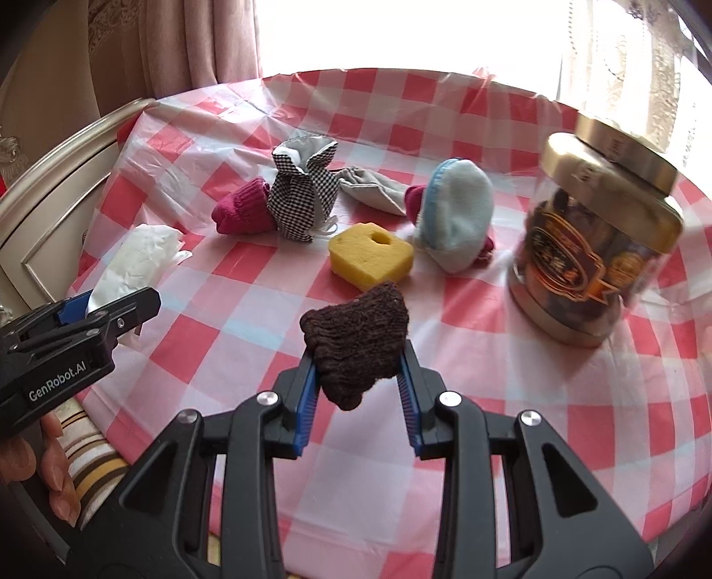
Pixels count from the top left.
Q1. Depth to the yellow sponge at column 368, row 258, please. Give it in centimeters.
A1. The depth is 21.7 centimeters.

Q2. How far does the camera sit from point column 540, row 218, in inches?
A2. Point column 540, row 218 sits about 6.7 inches away.

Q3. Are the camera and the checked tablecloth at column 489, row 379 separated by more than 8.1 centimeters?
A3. yep

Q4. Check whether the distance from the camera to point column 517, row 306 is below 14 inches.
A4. yep

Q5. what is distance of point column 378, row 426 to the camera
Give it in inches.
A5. It's 5.9 inches away.

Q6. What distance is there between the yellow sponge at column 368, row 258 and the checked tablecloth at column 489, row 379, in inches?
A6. 5.1 inches

